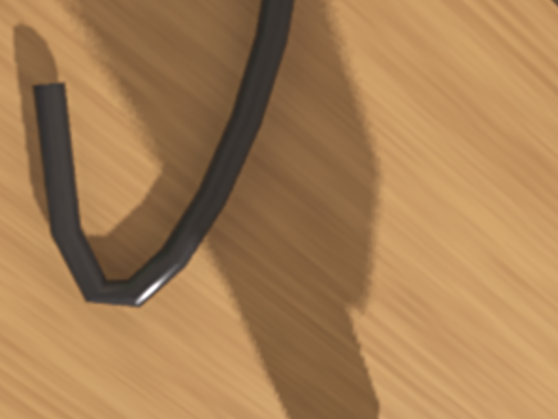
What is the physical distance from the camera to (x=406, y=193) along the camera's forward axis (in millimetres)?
149

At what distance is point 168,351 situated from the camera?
0.146 meters

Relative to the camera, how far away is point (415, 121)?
0.147 metres

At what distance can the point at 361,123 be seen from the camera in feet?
0.477

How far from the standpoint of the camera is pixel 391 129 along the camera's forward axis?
14.7 cm

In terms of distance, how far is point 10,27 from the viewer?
0.436 feet

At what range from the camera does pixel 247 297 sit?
0.481 ft
